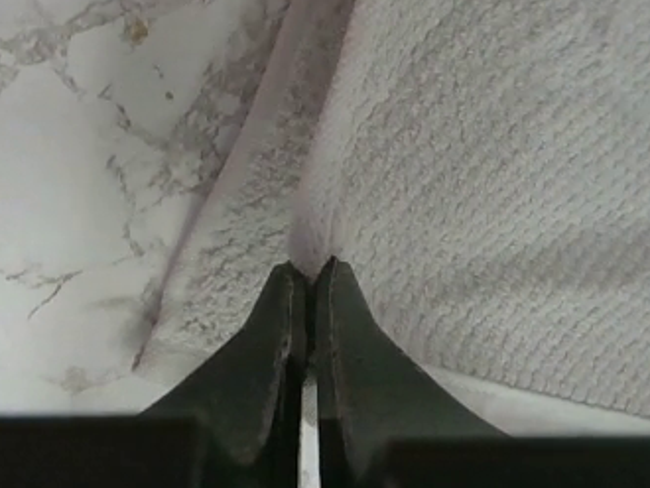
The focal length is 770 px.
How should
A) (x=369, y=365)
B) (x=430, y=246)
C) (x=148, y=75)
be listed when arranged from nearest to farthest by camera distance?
1. (x=369, y=365)
2. (x=148, y=75)
3. (x=430, y=246)

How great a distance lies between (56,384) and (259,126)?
0.083 meters

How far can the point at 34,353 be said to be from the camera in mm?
186

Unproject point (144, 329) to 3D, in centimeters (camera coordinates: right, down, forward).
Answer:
(-4.4, 2.1, 19.1)

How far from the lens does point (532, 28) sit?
0.168m

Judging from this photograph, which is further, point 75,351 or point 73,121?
point 75,351

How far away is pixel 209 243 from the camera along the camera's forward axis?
18.2cm

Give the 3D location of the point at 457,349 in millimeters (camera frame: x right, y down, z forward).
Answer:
(34, 27, 203)

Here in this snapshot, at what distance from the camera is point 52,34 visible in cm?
14.9

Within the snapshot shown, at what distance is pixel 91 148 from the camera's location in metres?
0.163

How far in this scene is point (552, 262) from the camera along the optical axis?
0.646ft

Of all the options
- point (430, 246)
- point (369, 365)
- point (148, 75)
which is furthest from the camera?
point (430, 246)

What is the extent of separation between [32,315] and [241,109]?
0.069 meters

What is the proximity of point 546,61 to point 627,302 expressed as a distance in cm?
7.4

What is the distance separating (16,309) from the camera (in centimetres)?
17.8

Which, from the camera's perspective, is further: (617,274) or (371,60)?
(617,274)

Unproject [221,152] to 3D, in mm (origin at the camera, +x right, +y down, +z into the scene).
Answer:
(-23, -21, 172)

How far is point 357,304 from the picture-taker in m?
0.119

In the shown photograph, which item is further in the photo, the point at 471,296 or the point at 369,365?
the point at 471,296

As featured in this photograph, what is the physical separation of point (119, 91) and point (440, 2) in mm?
71

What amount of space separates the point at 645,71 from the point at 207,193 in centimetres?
10.6

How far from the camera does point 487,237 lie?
7.44 inches

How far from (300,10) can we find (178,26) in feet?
0.085
